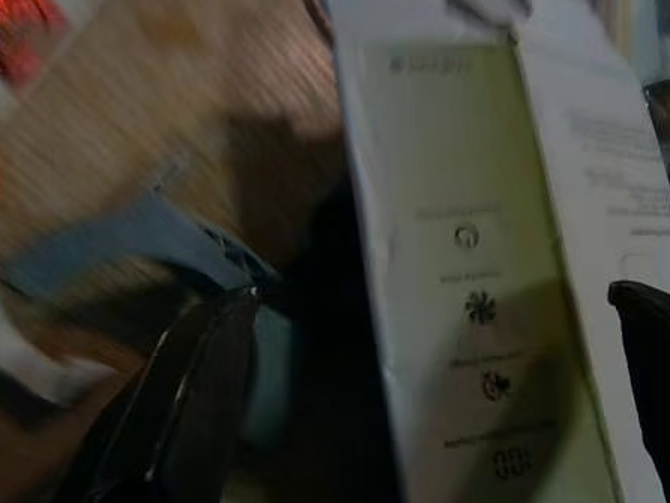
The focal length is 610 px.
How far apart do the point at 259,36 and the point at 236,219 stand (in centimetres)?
5.8

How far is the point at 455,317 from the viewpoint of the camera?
11.9 centimetres

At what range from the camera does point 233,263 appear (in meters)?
0.15

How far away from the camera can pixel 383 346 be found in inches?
4.52

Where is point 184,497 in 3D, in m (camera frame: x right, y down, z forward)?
(-0.017, 0.029, 0.075)

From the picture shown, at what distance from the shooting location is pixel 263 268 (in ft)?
0.51

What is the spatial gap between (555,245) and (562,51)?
0.06m

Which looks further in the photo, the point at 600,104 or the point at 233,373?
the point at 600,104

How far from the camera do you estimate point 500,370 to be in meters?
0.12

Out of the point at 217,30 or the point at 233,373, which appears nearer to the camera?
the point at 233,373

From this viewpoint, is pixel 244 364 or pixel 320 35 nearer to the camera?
pixel 244 364

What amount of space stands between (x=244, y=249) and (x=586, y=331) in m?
0.08

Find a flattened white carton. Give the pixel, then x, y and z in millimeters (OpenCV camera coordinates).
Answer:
(508,313), at (35, 12, 122)

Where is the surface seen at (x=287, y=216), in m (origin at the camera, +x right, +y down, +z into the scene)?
(-0.012, -0.009, 0.164)

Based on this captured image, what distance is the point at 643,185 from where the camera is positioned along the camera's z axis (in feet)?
0.54

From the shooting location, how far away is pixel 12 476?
0.12 m

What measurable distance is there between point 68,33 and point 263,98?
5.1 centimetres

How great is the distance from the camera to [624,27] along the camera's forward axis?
20.2cm
